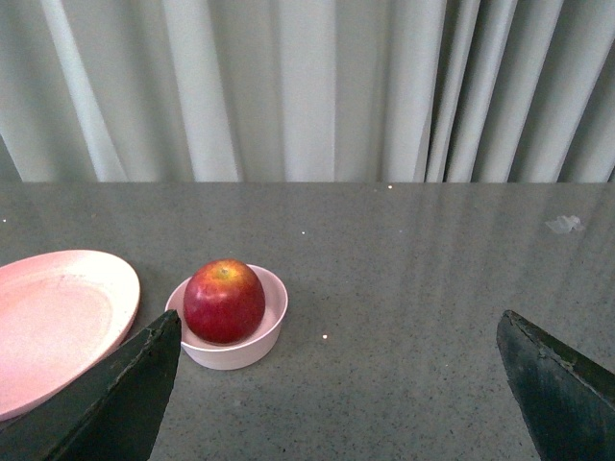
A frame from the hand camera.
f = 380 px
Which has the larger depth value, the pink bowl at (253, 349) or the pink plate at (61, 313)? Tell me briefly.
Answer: the pink plate
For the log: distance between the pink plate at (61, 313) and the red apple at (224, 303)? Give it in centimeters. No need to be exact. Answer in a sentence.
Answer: My estimate is 22 cm.
